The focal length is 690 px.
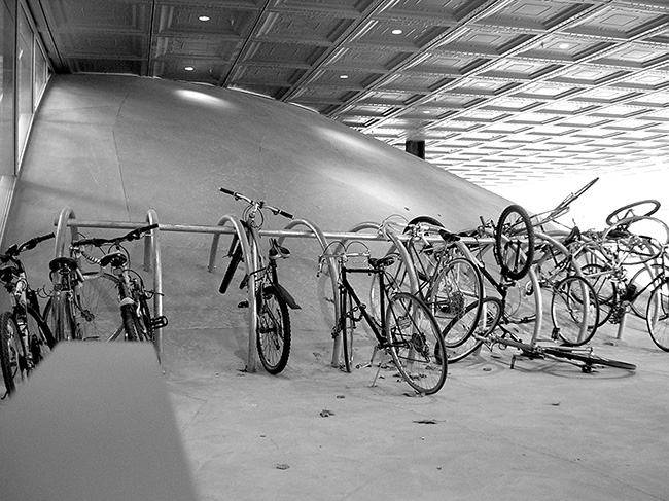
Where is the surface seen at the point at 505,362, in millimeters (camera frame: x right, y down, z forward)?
(1528, 1000, 6145)

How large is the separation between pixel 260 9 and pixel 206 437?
22.8 feet

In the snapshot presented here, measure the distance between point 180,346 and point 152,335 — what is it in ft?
2.31

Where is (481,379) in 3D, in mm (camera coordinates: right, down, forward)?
(1157, 1015, 5438)

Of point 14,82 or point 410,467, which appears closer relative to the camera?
point 410,467

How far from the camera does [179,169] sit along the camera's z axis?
9.13 meters

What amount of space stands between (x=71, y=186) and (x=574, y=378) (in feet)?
19.4

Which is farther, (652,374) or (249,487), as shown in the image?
(652,374)

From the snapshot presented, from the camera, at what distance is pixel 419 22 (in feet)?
31.4

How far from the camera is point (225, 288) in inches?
241

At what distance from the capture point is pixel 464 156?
22094 millimetres

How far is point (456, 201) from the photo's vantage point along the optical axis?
11.6m

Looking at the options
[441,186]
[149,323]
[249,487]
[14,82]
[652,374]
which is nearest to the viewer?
[249,487]

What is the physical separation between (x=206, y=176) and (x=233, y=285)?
113 inches

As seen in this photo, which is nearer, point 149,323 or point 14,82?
point 149,323

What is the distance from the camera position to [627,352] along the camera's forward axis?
267 inches

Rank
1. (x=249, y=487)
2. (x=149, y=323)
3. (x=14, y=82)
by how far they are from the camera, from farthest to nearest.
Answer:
(x=14, y=82)
(x=149, y=323)
(x=249, y=487)

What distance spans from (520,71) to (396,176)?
301cm

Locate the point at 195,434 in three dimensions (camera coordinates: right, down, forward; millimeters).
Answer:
(-757, 999, 3738)

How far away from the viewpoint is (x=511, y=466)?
327 centimetres

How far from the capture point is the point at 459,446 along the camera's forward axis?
11.7 ft

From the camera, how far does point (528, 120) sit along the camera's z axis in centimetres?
1647

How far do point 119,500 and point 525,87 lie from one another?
45.2 ft
